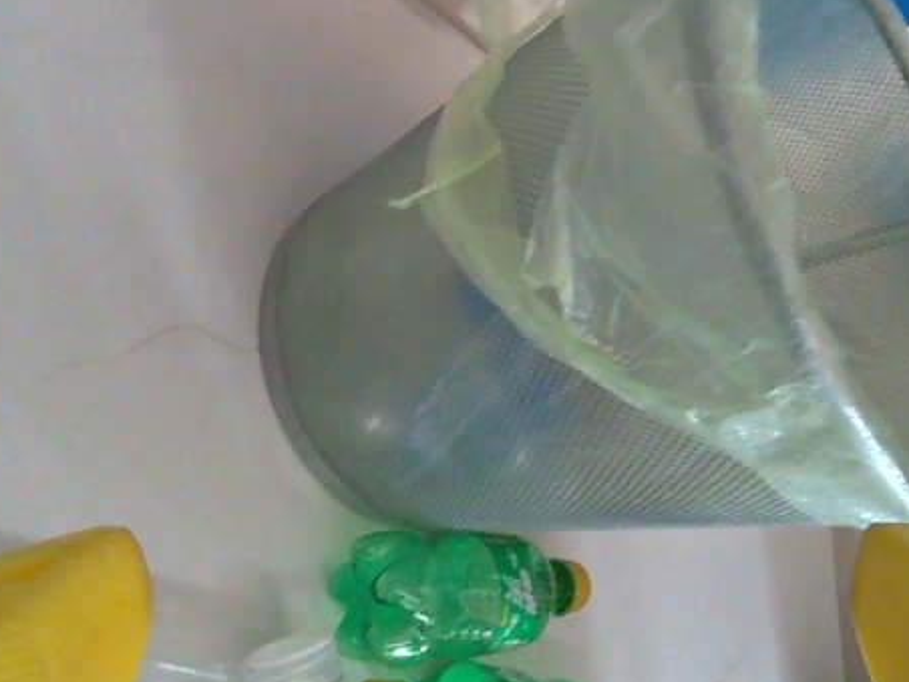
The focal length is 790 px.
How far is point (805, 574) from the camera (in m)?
0.74
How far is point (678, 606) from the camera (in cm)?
59.1
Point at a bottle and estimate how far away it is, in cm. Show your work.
Pixel: (455, 596)
Edges: (459, 534), (459, 658)
Apparent size = 658 − 534 = 124 px
Actual size ≈ 5.8 cm
Depth = focal length × actual size ÷ apparent size = 790 × 5.8 ÷ 124 = 37.0 cm
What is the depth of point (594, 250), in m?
0.23
